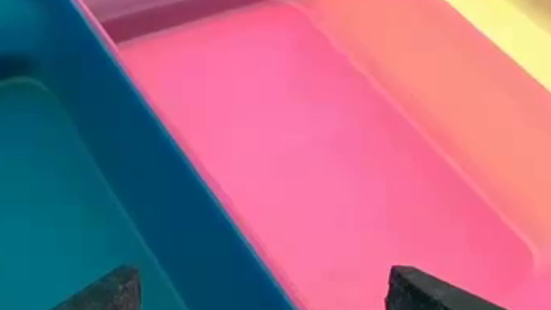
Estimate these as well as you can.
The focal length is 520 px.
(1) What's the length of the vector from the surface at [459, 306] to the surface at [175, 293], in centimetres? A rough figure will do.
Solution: 16 centimetres
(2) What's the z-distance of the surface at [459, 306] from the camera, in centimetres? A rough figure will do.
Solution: 9 centimetres
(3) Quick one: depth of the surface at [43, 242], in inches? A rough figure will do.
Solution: 9 inches
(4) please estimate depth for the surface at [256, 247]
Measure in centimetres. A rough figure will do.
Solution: 17 centimetres
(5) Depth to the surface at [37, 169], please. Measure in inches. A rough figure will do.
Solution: 9 inches
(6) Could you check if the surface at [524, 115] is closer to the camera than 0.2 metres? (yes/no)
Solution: no
